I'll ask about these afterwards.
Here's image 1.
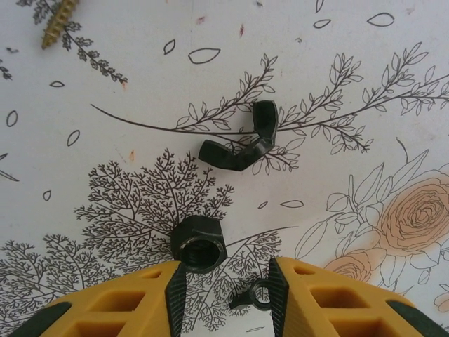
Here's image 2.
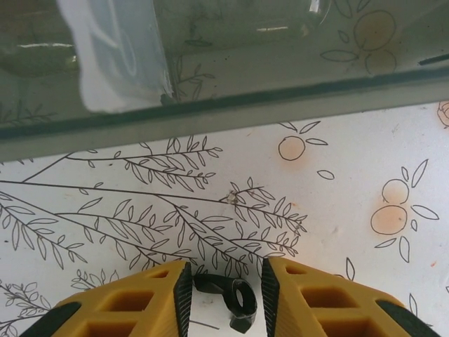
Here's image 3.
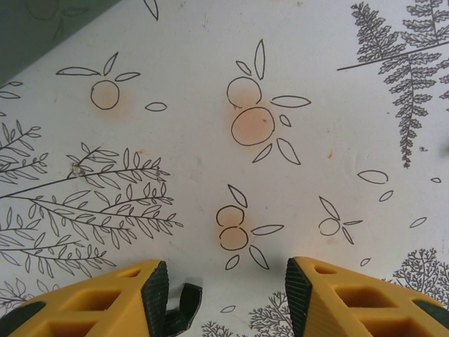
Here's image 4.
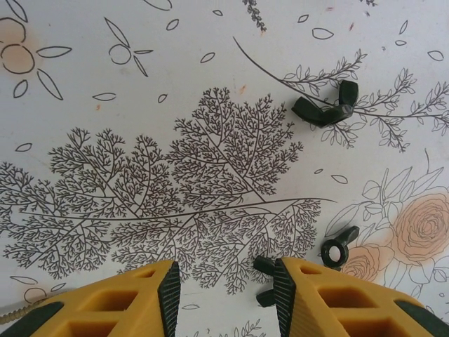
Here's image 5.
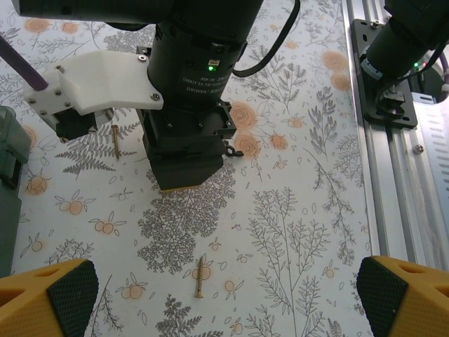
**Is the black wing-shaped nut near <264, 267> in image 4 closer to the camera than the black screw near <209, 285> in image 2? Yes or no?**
no

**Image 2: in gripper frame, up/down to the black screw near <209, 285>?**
down by 0.4 centimetres

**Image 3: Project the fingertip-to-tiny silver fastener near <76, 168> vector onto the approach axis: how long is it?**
0.6 centimetres

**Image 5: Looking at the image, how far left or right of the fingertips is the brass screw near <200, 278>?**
left by 2.2 centimetres

